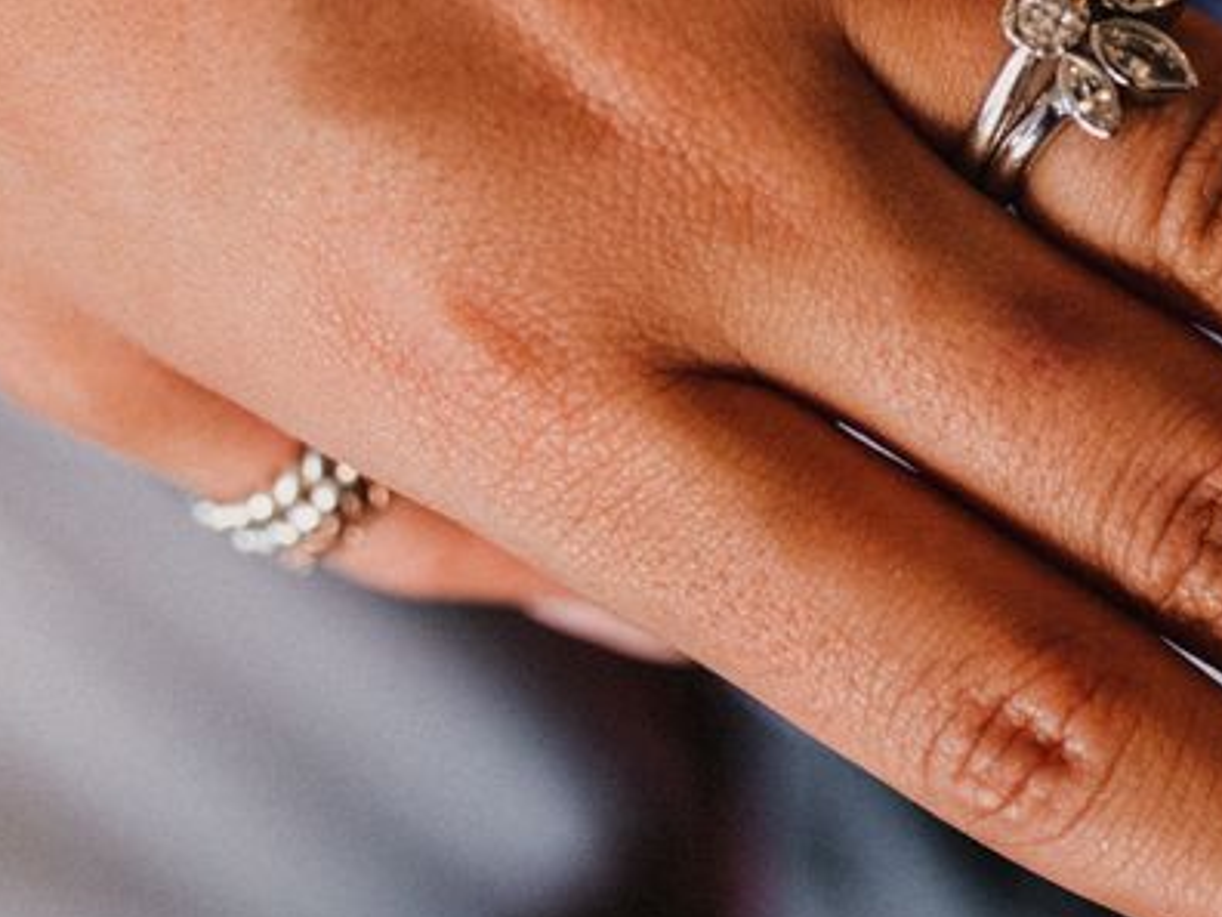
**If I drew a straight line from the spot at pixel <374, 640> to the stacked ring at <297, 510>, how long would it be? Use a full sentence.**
Going straight from the spot at pixel <374, 640> to the stacked ring at <297, 510> covers 4.2 centimetres.

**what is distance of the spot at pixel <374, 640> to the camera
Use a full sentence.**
The spot at pixel <374, 640> has a depth from the camera of 27.3 centimetres.

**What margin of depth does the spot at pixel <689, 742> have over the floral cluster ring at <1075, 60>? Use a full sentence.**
From the viewpoint, the spot at pixel <689, 742> is farther than the floral cluster ring at <1075, 60> by approximately 7.0 centimetres.

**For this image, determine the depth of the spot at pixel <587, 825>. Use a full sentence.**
The estimated depth of the spot at pixel <587, 825> from the camera is 27.0 centimetres.

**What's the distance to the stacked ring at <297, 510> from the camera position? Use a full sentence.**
The depth of the stacked ring at <297, 510> is 23.5 centimetres.

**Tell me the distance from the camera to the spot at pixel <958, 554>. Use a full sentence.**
The distance between the camera and the spot at pixel <958, 554> comes out to 20.1 centimetres.

